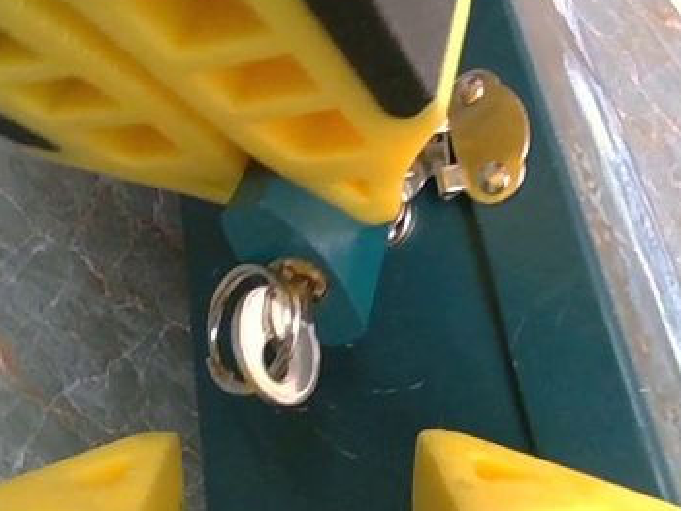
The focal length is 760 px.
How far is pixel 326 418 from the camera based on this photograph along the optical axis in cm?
13.4

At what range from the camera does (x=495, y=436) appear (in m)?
0.112

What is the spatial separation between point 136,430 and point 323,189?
0.362 ft

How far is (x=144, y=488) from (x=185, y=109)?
39mm

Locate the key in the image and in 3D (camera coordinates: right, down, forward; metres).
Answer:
(264, 339), at (-0.009, 0.010, 0.092)

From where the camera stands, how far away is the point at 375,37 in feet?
0.202

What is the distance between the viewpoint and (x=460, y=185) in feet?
0.389

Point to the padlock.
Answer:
[305, 249]

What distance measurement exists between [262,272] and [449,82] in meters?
0.034

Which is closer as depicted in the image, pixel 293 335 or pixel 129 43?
pixel 129 43

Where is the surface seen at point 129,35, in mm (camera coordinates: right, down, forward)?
(-18, -19, 64)

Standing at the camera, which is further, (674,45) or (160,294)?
(674,45)

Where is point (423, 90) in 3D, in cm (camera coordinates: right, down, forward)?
(0.8, -1.5, 7.0)

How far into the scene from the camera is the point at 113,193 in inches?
7.88

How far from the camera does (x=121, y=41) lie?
65 millimetres

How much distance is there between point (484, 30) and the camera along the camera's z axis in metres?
0.123

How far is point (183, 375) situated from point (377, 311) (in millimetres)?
82

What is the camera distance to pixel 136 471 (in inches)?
3.19

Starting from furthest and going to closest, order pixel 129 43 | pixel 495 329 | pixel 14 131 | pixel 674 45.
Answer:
pixel 674 45 → pixel 495 329 → pixel 14 131 → pixel 129 43
